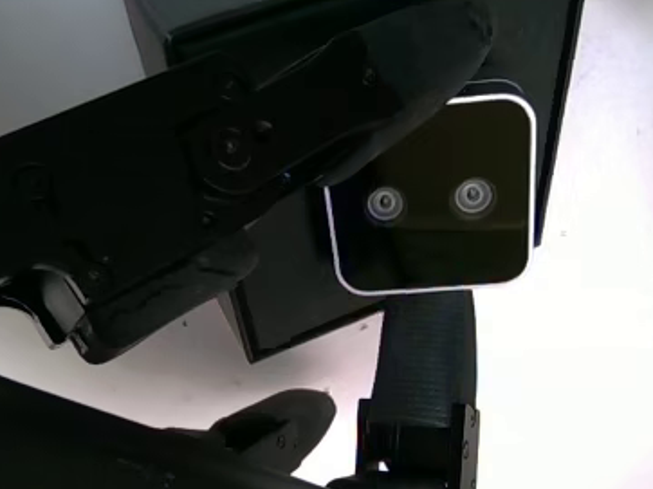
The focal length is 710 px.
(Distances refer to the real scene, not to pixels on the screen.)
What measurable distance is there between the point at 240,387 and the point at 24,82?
0.120 meters

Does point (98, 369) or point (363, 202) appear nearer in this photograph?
point (363, 202)

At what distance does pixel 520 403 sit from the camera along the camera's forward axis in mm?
328

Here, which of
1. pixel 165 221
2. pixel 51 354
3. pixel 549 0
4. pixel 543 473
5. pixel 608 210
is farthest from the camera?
pixel 543 473

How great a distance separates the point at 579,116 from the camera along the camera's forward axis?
0.232 metres

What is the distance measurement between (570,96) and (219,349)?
13.4 centimetres

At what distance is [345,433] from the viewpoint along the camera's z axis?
27.5 centimetres

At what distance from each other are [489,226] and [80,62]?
0.307 ft

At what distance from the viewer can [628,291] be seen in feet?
1.015

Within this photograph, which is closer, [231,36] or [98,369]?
[231,36]

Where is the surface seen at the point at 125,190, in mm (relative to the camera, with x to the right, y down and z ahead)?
(-24, -6, 84)

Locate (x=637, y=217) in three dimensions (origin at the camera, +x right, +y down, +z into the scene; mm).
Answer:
(120, -10, 279)

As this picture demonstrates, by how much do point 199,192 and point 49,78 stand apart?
0.084 meters

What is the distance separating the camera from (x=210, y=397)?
230 mm

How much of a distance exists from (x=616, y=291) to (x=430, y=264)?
0.617ft

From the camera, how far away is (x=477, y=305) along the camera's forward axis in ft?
0.878

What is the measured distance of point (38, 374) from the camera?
19.6cm

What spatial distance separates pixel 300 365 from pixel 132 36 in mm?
124

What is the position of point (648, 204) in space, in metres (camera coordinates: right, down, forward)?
(0.123, -0.015, 0.277)

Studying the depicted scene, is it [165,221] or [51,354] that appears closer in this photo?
[165,221]

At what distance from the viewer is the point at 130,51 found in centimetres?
15.9

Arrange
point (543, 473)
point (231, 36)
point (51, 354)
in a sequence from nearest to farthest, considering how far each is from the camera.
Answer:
point (231, 36) < point (51, 354) < point (543, 473)

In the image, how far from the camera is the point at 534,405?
336 mm
